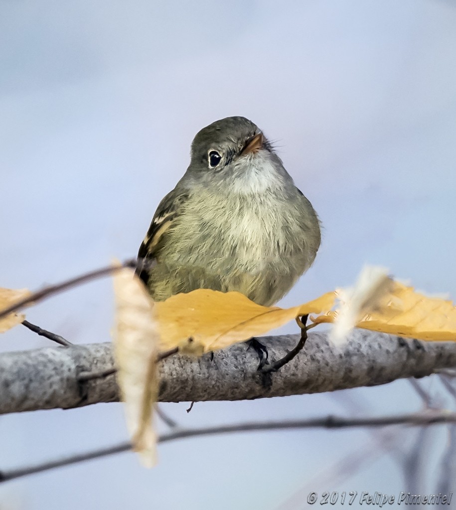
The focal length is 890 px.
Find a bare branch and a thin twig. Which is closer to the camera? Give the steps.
Bare branch: at (46, 333), depth ~ 28.2 cm
Thin twig: at (292, 351), depth ~ 25.2 cm
Comparison: 25.2 < 28.2
Answer: thin twig
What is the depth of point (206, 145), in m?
0.419
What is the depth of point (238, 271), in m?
0.339
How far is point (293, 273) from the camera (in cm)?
35.9
